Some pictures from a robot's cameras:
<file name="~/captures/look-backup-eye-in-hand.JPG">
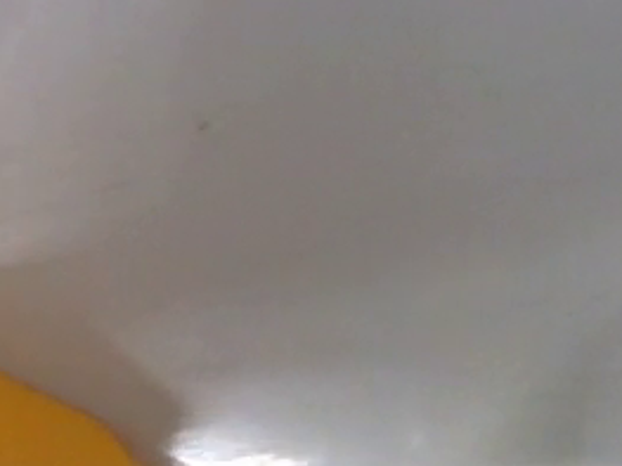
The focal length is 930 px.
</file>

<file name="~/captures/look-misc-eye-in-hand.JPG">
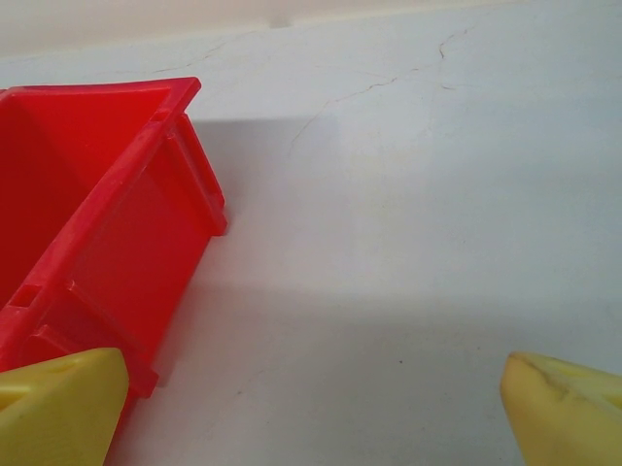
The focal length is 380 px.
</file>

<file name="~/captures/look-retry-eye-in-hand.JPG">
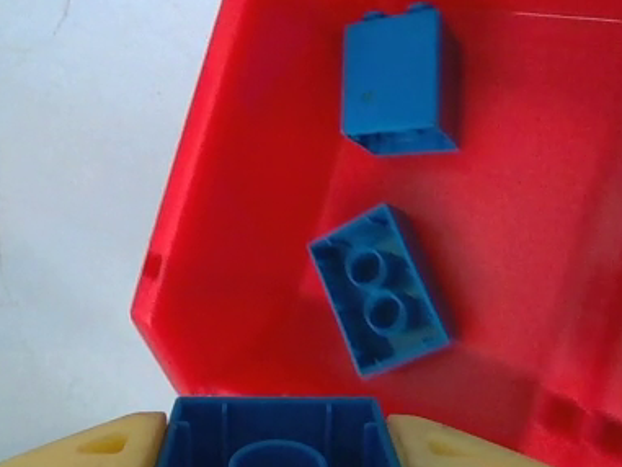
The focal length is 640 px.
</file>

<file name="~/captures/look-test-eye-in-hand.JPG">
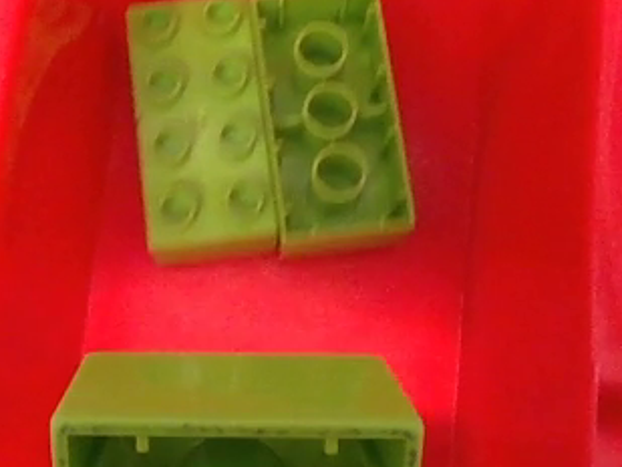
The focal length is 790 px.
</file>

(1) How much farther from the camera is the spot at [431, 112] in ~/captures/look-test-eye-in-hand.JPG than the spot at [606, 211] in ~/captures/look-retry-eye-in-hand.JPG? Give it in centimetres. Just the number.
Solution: 8.7
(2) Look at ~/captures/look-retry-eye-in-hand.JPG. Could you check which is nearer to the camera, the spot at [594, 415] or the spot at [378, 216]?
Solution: spot at [594, 415]
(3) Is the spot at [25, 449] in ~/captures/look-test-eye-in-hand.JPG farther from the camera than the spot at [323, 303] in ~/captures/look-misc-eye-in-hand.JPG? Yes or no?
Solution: no
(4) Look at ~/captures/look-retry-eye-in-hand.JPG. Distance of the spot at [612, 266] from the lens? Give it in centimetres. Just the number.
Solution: 13.2
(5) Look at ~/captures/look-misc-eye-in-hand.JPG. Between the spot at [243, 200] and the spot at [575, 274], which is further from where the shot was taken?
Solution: spot at [243, 200]
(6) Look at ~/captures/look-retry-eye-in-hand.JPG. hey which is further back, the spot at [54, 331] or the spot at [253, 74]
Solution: spot at [54, 331]
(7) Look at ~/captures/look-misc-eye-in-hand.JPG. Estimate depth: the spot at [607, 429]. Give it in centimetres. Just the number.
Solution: 6.3
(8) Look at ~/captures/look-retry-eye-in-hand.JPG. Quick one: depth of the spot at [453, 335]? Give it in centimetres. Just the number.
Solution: 20.7
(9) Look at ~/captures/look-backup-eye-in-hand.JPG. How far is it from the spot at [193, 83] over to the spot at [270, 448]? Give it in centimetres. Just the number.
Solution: 4.6
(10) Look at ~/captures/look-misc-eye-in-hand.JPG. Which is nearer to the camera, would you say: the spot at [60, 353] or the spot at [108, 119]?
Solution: spot at [60, 353]
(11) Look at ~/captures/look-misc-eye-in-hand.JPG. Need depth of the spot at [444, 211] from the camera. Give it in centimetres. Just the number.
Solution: 20.7
